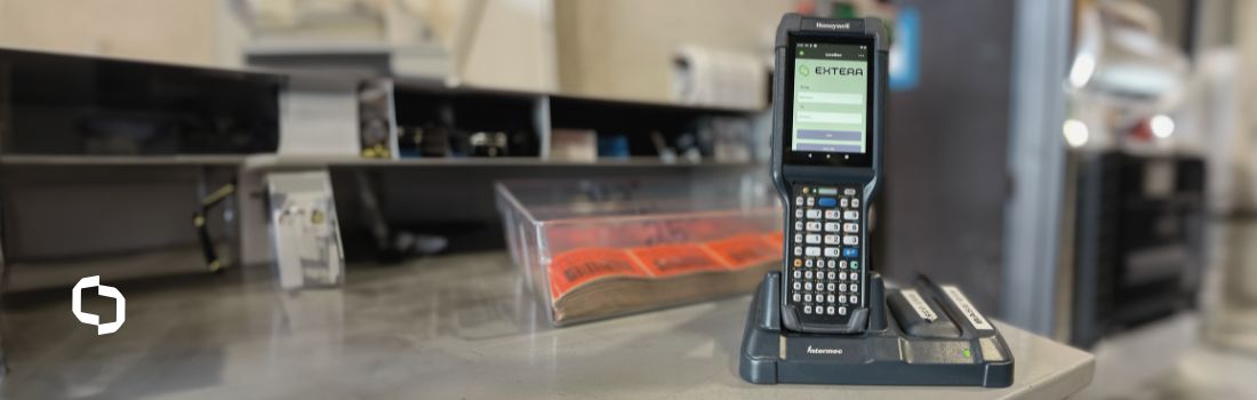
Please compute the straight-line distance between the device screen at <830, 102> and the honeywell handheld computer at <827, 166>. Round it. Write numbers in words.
four centimetres
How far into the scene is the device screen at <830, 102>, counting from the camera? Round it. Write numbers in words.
forty-eight centimetres
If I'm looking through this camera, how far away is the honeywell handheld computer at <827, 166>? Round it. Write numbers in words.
forty-eight centimetres
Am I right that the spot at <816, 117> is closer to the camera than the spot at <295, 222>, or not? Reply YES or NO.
YES
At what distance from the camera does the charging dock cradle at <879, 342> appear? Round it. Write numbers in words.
forty-five centimetres
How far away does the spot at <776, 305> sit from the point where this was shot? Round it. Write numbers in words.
forty-seven centimetres
